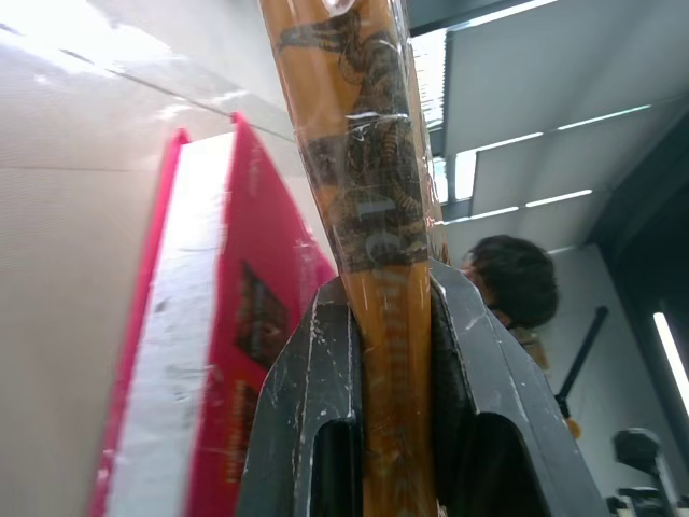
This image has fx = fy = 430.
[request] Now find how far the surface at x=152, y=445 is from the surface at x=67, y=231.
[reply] 6.1 cm.
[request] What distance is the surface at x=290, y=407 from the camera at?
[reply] 5.9 cm.
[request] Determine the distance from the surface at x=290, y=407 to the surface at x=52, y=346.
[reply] 7.4 cm.
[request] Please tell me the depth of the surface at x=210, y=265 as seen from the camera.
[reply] 13.3 cm.
